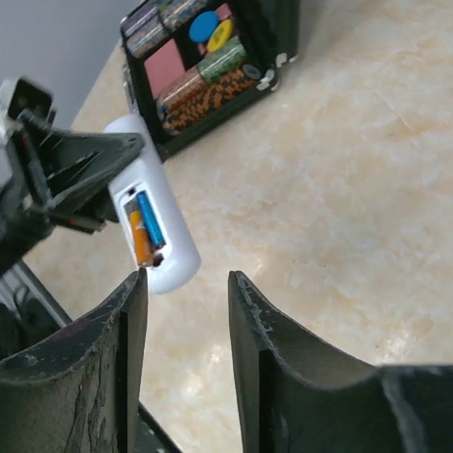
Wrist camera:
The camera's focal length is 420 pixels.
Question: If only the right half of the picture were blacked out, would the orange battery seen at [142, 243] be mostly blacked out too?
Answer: No

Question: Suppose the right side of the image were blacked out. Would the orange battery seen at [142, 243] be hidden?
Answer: No

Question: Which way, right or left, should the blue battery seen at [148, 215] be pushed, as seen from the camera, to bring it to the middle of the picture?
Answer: Right

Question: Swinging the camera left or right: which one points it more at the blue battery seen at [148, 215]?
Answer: Left

